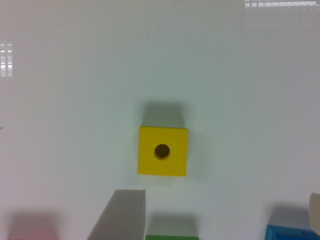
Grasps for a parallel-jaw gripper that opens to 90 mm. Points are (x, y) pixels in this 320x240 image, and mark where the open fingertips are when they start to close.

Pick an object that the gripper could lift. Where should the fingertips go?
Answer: [[129, 148], [195, 150]]

